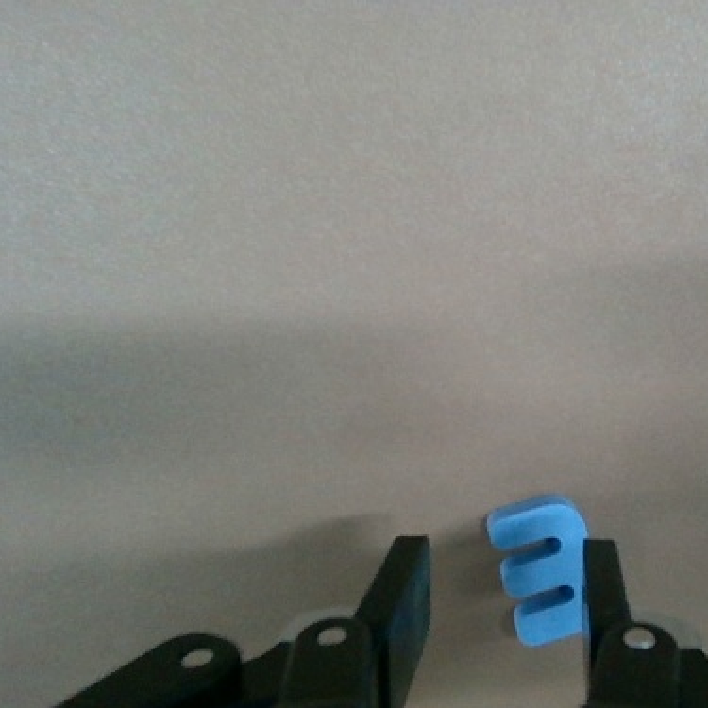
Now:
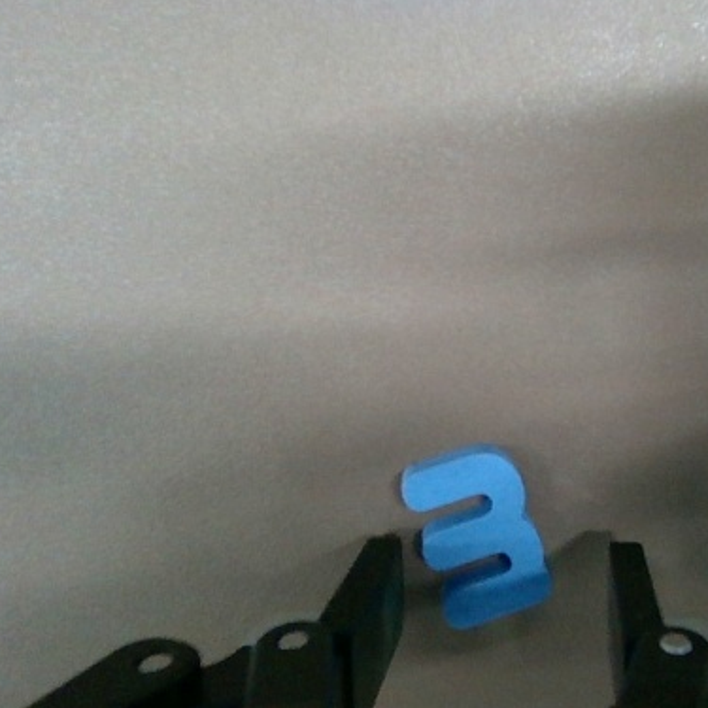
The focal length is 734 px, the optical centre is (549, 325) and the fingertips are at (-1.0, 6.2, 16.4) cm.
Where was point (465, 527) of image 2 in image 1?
[537, 564]
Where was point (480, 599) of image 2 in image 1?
[548, 622]
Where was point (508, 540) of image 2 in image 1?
[572, 575]
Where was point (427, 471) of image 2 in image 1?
[509, 517]
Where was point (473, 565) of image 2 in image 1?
[543, 594]
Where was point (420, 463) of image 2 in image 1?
[502, 510]
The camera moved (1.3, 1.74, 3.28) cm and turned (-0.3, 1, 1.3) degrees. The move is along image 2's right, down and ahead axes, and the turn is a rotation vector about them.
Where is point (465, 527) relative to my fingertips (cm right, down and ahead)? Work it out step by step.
Same point in image 1: (537, 564)
Lens distortion: small
Without the rotation = (537, 564) rotated by (0.3, -1, -1.3) degrees = (530, 560)
Disparity in x = 530 - 465 = 65 px
Pixels from centre = 530 - 549 = -19 px
Depth = (focal length * move right - pixels from centre * move ahead) / disparity = (734 * 1.3 - (-19) * 3.28) / 65 = (954.2 - (-62.32)) / 65 = 1016.52 / 65 = 15.6 cm
Right of the camera = (x - centre x) * depth / focal length = (465 - 549) * 15.6 / 734 = -1.8 cm
Down from the camera = (y - centre y) * depth / focal length = (527 - 325) * 15.6 / 734 = 4.3 cm
From the fingertips = (right, down, depth) - fingertips = (-1.8, 4.3, 15.6) - (-1.0, 6.2, 16.4) = (-0.8, -1.9, -0.8) cm
If I closed now, would that point be between the fingertips? no
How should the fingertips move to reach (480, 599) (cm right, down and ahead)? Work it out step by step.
Same point in image 1: (548, 622)
Lens distortion: small
Without the rotation = (548, 622) rotated by (0.3, -1, -1.3) degrees = (542, 618)
Disparity in x = 542 - 480 = 62 px
Pixels from centre = 542 - 549 = -7 px
Depth = (focal length * move right - pixels from centre * move ahead) / disparity = (734 * 1.3 - (-7) * 3.28) / 62 = (954.2 - (-22.96)) / 62 = 977.16 / 62 = 15.8 cm
Right of the camera = (x - centre x) * depth / focal length = (480 - 549) * 15.8 / 734 = -1.5 cm
Down from the camera = (y - centre y) * depth / focal length = (599 - 325) * 15.8 / 734 = 5.9 cm
From the fingertips = (right, down, depth) - fingertips = (-1.5, 5.9, 15.8) - (-1.0, 6.2, 16.4) = (-0.5, -0.3, -0.6) cm
If I closed now, would that point be between the fingertips? yes
